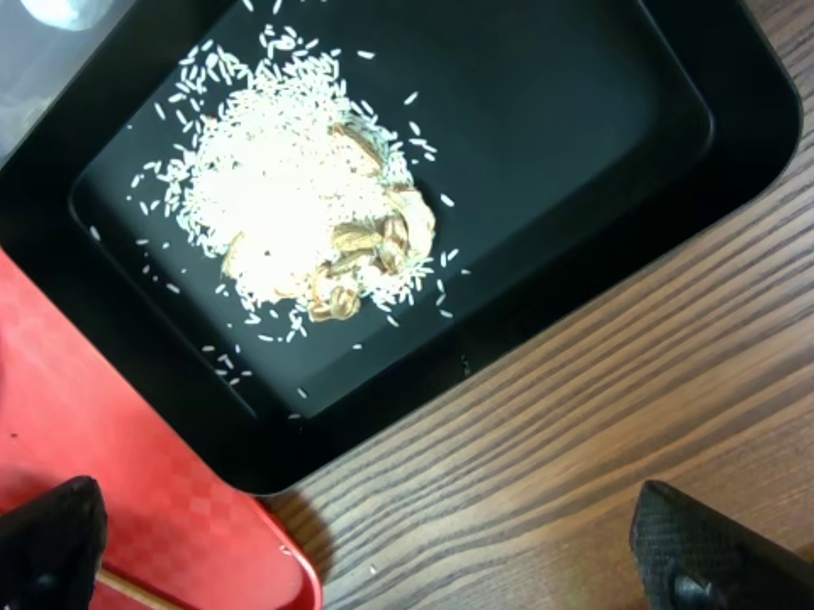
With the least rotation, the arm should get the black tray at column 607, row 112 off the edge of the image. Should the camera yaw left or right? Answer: Left.
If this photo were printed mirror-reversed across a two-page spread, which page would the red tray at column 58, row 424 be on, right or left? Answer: Right.
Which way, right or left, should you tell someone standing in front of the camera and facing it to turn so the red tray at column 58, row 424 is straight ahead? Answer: Right.
